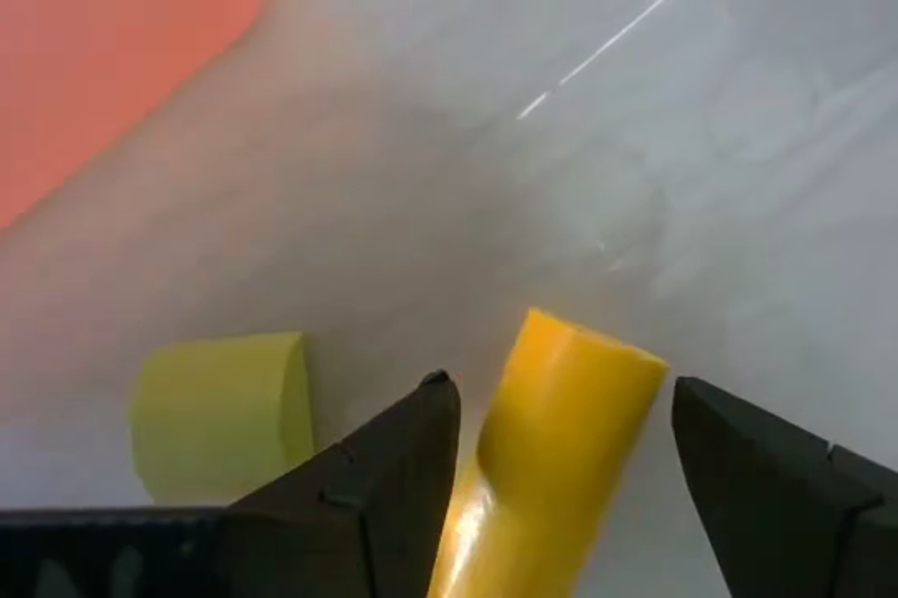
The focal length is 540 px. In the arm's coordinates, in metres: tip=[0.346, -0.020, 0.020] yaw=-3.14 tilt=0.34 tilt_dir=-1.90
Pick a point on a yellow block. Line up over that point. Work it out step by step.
Yellow block: pixel (579, 382)
Where the gripper would land: (570, 397)
Error right in the picture ≈ 0.001 m
Error up in the picture ≈ 0.004 m
Picture right, in the arm's axes = (cos(yaw), sin(yaw)) = (cos(-3.14), sin(-3.14)) = (-1.000, -0.002)
Picture up, in the arm's axes = (-sin(yaw), cos(yaw)) = (0.002, -1.000)
Move = error right × picture right + error up × picture up = 0.001 × (-1.000, -0.002) + 0.004 × (0.002, -1.000) = (-0.001, -0.004) m
Target = tip + move = (0.346, -0.020) + (-0.001, -0.004) = (0.345, -0.024) m
Distance to move = √((-0.001)² + (-0.004)²) = 0.004 m
Lined up before the move (within 0.02 m)? 0.004 < 0.02, so yes
